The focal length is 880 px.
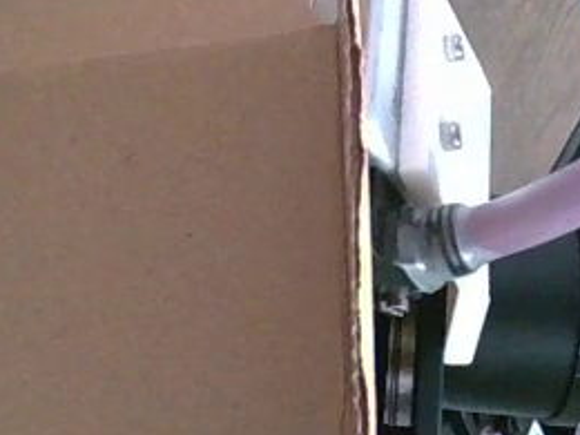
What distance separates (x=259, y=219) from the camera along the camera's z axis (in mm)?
141

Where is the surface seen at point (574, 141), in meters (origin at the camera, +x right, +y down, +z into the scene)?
(0.206, -0.055, 0.618)

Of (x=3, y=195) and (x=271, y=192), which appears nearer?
(x=271, y=192)

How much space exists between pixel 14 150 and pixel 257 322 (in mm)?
65

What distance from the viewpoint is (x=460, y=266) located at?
5.65 inches

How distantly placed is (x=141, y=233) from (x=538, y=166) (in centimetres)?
45.9

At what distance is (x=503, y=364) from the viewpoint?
0.675ft

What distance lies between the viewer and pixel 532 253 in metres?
0.206

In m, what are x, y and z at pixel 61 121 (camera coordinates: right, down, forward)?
(-0.043, -0.018, 0.167)

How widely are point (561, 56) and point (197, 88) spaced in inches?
20.09

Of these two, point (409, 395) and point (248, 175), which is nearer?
point (248, 175)

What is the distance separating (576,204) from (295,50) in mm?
55

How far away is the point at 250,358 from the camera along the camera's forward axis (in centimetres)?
13.4

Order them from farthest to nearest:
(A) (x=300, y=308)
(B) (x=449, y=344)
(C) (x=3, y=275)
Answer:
(B) (x=449, y=344) → (C) (x=3, y=275) → (A) (x=300, y=308)

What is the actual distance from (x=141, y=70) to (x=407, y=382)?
0.285ft

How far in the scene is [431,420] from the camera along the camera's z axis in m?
0.188

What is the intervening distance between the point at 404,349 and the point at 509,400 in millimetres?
39

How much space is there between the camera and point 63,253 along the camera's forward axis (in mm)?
155

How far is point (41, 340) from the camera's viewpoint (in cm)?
15.1

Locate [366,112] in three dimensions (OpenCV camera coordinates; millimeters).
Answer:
(13, -17, 141)

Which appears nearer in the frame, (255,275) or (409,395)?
(255,275)

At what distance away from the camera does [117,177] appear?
156mm

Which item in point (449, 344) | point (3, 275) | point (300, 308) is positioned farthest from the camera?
point (449, 344)
